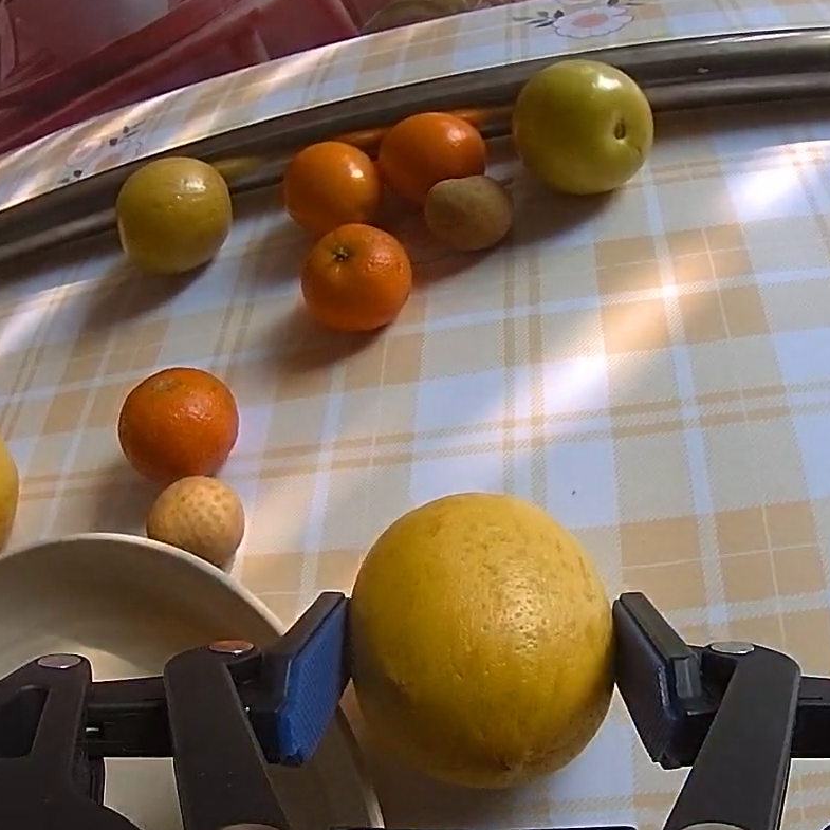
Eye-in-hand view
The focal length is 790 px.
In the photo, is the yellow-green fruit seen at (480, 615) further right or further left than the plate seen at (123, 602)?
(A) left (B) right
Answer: (B)
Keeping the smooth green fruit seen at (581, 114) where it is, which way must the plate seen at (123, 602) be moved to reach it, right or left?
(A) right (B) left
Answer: (A)
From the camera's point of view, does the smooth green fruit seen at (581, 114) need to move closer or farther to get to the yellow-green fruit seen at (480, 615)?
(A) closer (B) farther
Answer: (A)
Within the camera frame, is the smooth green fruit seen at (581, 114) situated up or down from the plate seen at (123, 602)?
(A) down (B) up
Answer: (B)
